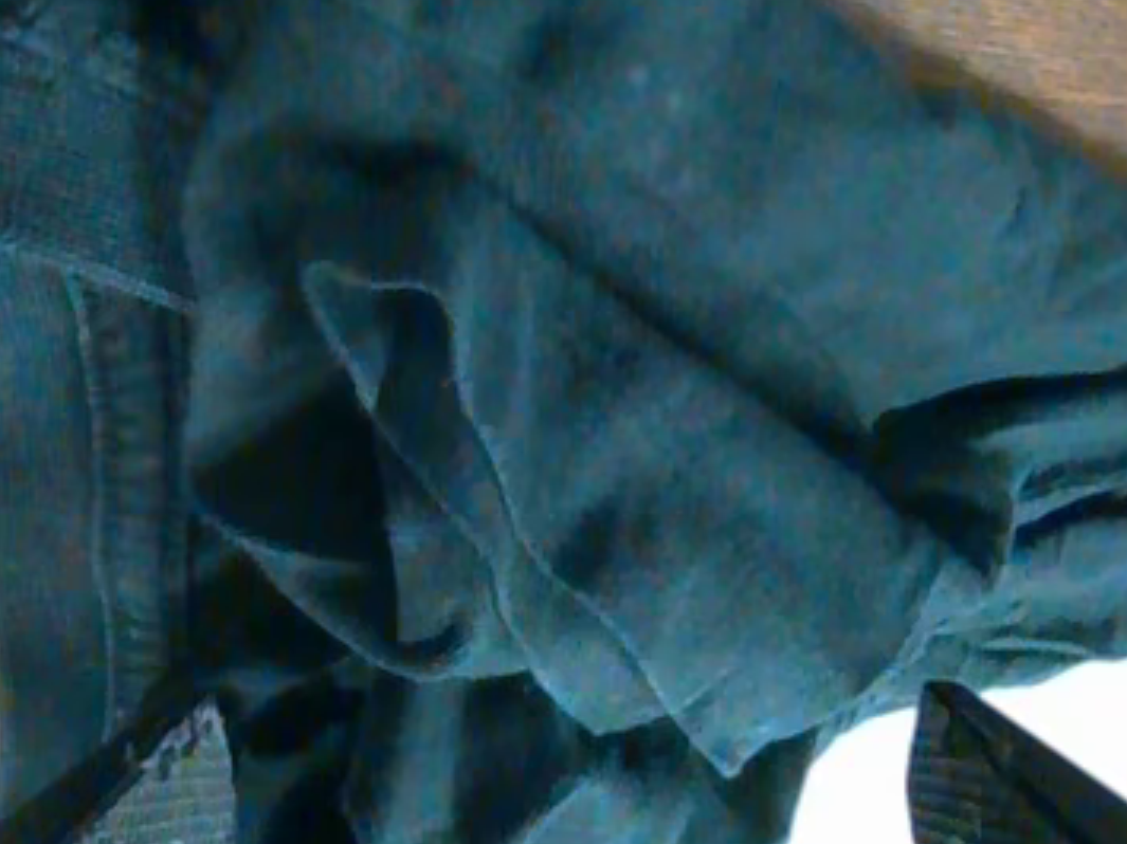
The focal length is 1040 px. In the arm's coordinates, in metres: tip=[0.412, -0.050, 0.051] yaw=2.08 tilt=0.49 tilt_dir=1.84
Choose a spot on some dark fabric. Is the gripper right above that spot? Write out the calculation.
Dark fabric: at (592, 391)
Spot straight below the gripper: (444, 536)
Error right in the image ≈ 0.024 m
Error up in the image ≈ 0.007 m
Image right, in the arm's axes = (cos(yaw), sin(yaw)) = (cos(2.08), sin(2.08)) = (-0.487, 0.873)
Image up, in the arm's axes = (-sin(yaw), cos(yaw)) = (-0.873, -0.487)
Move = error right × image right + error up × image up = 0.024 × (-0.487, 0.873) + 0.007 × (-0.873, -0.487) = (-0.018, 0.018) m
New position = tip + move = (0.412, -0.050) + (-0.018, 0.018) = (0.394, -0.032) m
Length of the move = √((-0.018)² + 0.018²) = 0.025 m
Lined up (within 0.02 m)? 0.025 ≥ 0.02, so no
